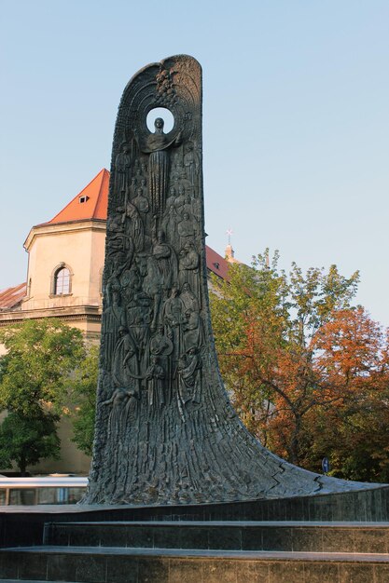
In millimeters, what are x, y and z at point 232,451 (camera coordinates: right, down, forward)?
(535, 2238, 10031)

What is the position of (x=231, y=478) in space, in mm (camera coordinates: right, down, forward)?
(504, 2529, 9695)

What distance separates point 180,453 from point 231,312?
19.2 meters

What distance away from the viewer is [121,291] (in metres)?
11.0

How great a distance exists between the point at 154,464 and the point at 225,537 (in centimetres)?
314

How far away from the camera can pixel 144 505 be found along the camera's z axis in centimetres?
944

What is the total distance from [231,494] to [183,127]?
581 cm

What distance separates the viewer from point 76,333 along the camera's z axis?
108 ft

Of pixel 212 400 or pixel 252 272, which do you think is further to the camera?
pixel 252 272

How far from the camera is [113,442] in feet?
33.7

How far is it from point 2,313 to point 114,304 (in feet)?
92.7

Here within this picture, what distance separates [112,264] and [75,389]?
66.0 ft

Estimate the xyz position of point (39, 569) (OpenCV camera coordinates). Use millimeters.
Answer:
(-1402, 2521, 6492)

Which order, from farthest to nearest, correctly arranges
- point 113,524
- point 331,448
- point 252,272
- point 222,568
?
1. point 252,272
2. point 331,448
3. point 113,524
4. point 222,568

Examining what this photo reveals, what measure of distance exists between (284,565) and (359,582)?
1.99ft

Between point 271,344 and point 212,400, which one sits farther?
point 271,344

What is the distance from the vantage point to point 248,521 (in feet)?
27.0

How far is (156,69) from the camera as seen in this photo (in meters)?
11.9

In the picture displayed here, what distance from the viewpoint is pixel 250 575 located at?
5.84m

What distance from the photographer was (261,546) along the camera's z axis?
678cm

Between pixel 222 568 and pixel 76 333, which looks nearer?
pixel 222 568

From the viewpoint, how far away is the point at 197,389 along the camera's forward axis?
10.5 m

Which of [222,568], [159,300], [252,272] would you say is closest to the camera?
[222,568]
